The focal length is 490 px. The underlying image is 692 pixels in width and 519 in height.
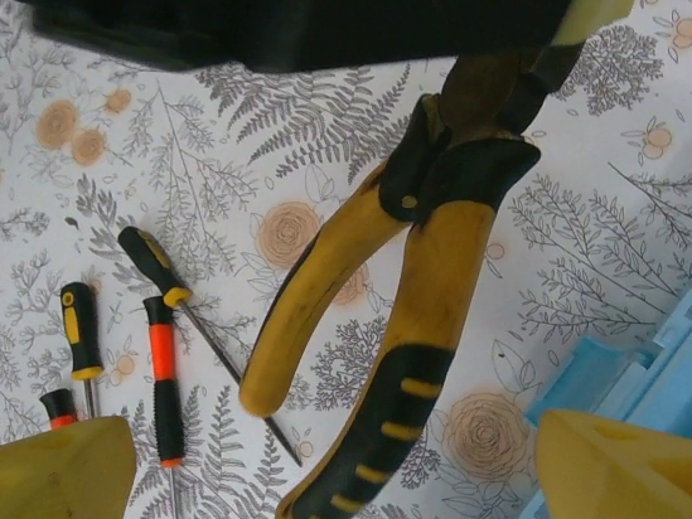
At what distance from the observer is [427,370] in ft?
0.288

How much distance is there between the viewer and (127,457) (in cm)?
9.2

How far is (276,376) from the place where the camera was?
128 mm

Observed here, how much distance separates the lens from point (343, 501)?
0.310ft

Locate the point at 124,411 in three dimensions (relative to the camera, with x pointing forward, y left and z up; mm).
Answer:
(290, 133, -91)

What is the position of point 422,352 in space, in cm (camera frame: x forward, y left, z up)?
(8.7, -1.3, -1.6)

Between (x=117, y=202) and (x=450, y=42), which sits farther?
(x=117, y=202)

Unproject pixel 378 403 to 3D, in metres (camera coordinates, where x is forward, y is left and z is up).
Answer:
(0.090, -0.006, -0.026)

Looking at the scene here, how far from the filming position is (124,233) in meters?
0.297

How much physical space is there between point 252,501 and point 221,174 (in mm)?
189

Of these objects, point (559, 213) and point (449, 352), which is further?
point (559, 213)

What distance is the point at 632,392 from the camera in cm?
16.0

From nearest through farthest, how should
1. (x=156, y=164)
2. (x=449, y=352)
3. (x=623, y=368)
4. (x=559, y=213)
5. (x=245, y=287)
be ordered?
(x=449, y=352)
(x=623, y=368)
(x=559, y=213)
(x=245, y=287)
(x=156, y=164)

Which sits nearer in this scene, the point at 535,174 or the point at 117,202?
the point at 535,174

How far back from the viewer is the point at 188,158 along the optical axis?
12.43 inches

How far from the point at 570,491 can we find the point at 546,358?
6.28 inches

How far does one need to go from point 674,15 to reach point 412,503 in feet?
0.903

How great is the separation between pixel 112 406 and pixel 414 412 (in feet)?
0.862

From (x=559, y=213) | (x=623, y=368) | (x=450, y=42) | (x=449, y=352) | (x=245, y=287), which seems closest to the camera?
(x=450, y=42)

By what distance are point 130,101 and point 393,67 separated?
189mm

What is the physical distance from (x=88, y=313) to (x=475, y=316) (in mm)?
233

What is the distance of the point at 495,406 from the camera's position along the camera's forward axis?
235 mm

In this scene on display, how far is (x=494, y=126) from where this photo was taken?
87mm
